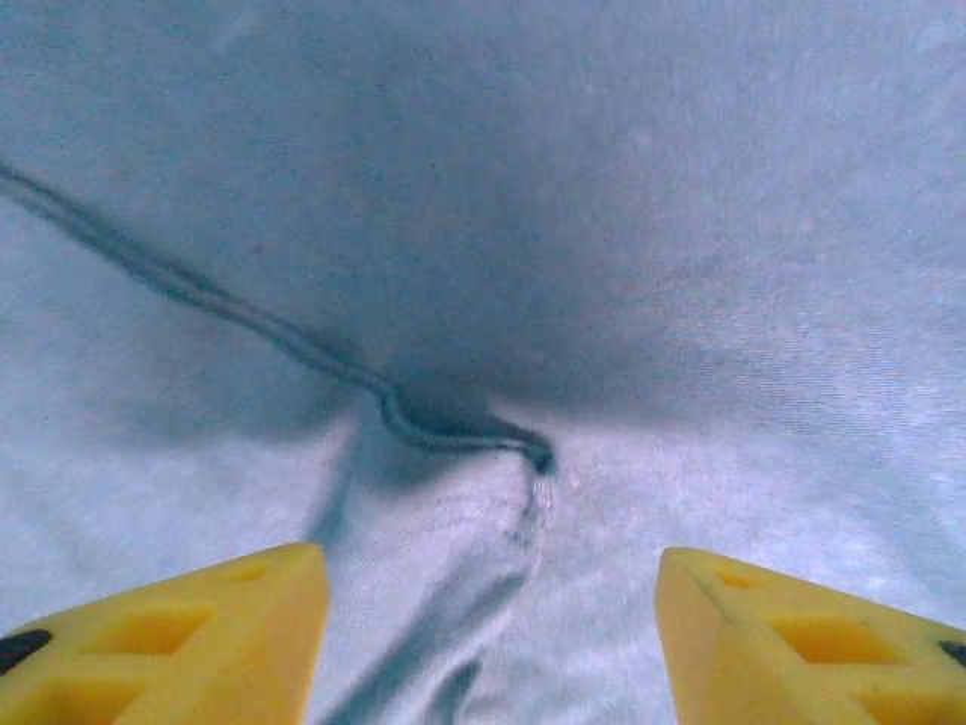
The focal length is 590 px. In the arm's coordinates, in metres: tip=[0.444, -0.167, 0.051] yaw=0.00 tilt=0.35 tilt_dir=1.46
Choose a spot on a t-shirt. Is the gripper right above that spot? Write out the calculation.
T-shirt: pixel (604, 227)
Spot straight below the gripper: (485, 495)
Gap right in the picture ≈ 0.025 m
Gap up in the picture ≈ 0.058 m
Picture right, in the arm's axes = (cos(yaw), sin(yaw)) = (cos(0.00), sin(0.00)) = (1.000, 0.000)
Picture up, in the arm's axes = (-sin(yaw), cos(yaw)) = (0.000, 1.000)
Move = gap right × picture right + gap up × picture up = 0.025 × (1.000, 0.000) + 0.058 × (0.000, 1.000) = (0.025, 0.058) m
Goal = tip + move = (0.444, -0.167) + (0.025, 0.058) = (0.469, -0.109) m
Distance to move = √(0.025² + 0.058²) = 0.063 m
Lined up (within 0.02 m)? 0.063 ≥ 0.02, so no
